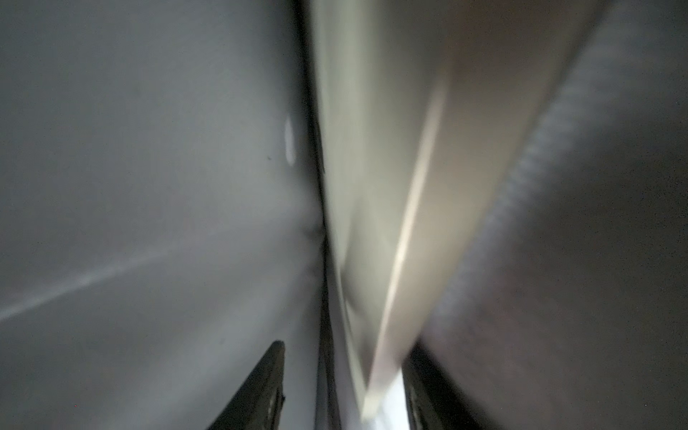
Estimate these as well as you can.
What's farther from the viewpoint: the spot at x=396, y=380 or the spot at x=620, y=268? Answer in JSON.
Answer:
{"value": "spot at x=396, y=380"}
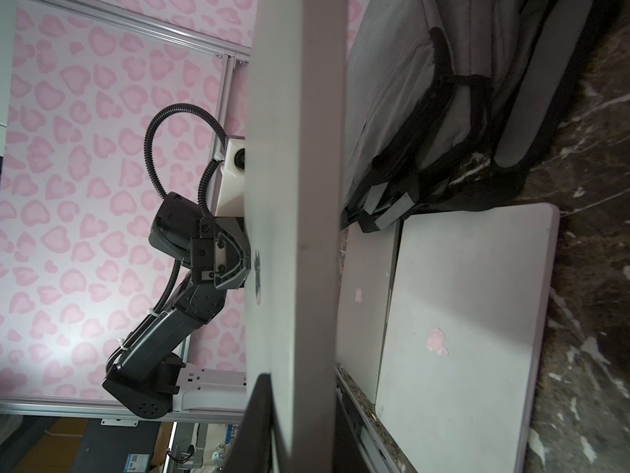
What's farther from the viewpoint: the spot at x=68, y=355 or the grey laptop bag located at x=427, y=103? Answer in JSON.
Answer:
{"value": "spot at x=68, y=355"}
